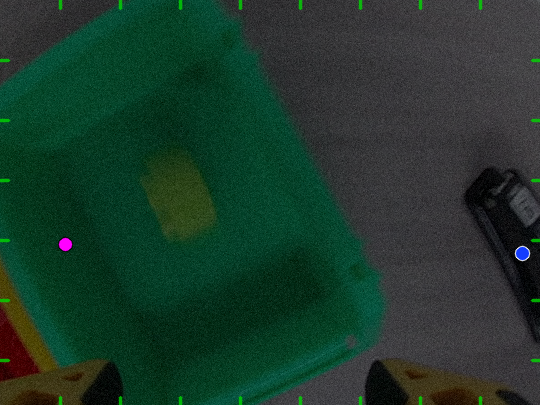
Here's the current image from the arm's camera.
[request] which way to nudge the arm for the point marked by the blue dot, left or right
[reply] Right.
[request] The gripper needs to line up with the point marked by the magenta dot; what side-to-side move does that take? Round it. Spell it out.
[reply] Eight centimetres to the left.
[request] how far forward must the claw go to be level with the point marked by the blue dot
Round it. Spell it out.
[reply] Eight centimetres.
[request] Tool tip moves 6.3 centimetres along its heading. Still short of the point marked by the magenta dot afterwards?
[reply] Yes.
